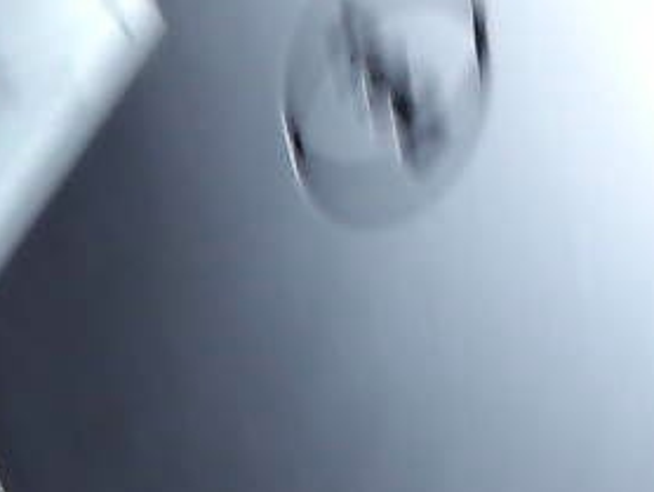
### what is distance of the lid at (356, 130) to the camera
19.2 cm from the camera.

### Hey, which is nearer the camera, the point at (128, 121) or the point at (396, 238)?
It looks like the point at (396, 238) is nearer.

### If I'm looking through this camera, how far away is the point at (231, 455)?
The point at (231, 455) sits about 19.7 cm away.

### Compute the depth of the point at (386, 210) in camera coordinates.
The depth is 18.6 cm.

